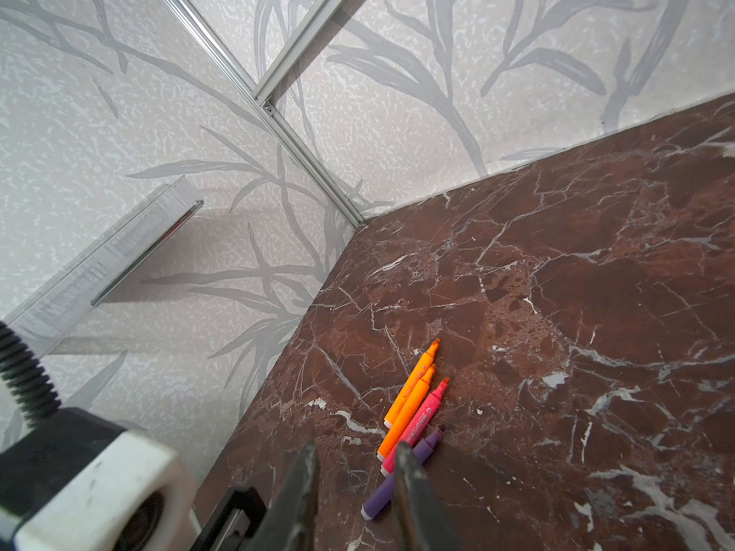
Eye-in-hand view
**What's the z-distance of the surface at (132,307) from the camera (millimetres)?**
573 millimetres

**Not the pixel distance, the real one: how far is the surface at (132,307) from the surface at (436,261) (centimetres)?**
57.9 centimetres

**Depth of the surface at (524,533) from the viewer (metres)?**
0.248 metres

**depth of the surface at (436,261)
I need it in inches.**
21.4 inches

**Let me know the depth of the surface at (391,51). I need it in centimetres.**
55.8 centimetres

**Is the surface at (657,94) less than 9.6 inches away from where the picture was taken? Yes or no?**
no

